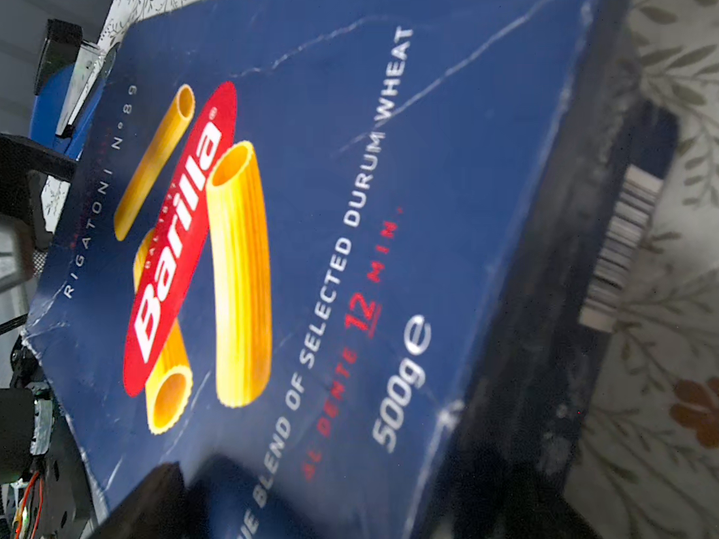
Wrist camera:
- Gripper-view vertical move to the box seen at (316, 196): up
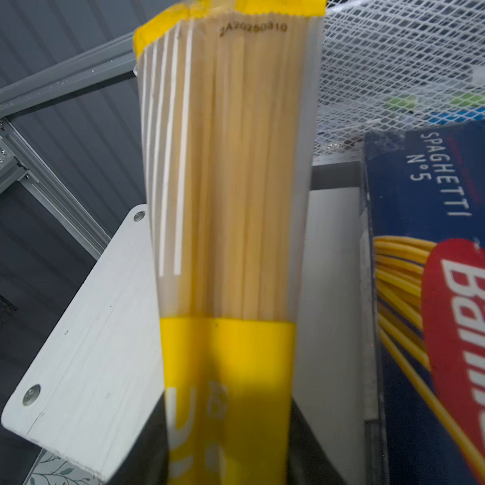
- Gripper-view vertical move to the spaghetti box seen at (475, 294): up
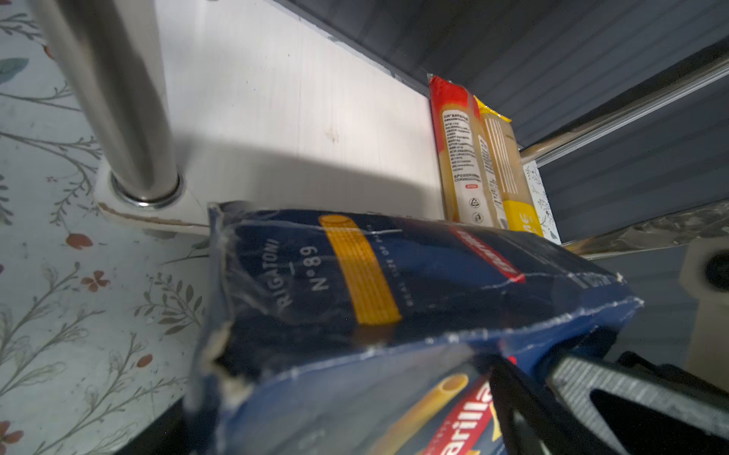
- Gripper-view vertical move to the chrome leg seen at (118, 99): up
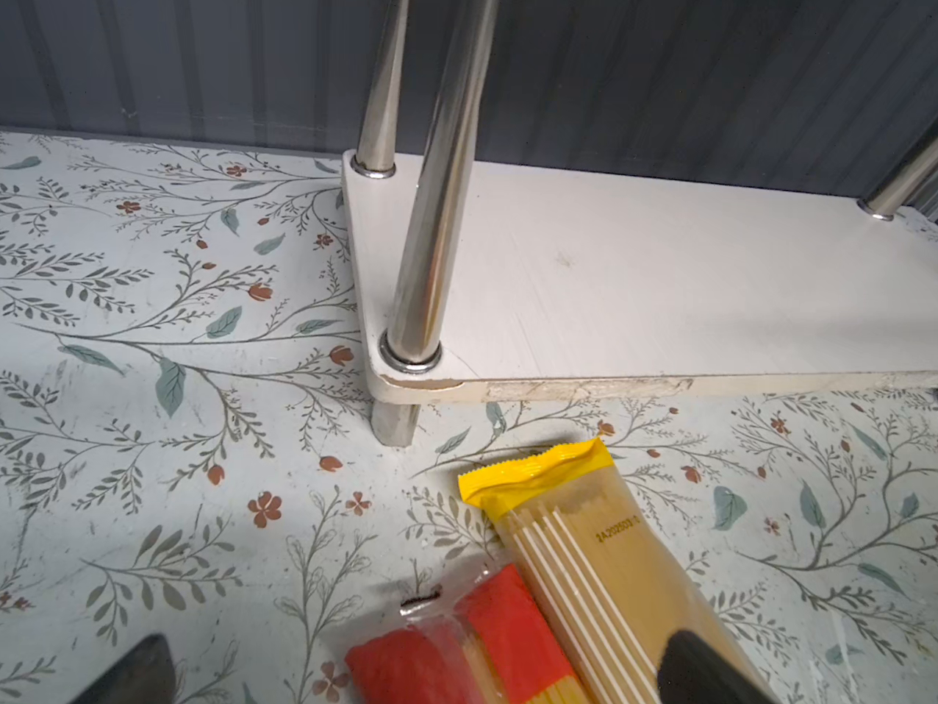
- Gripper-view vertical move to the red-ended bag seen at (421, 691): down
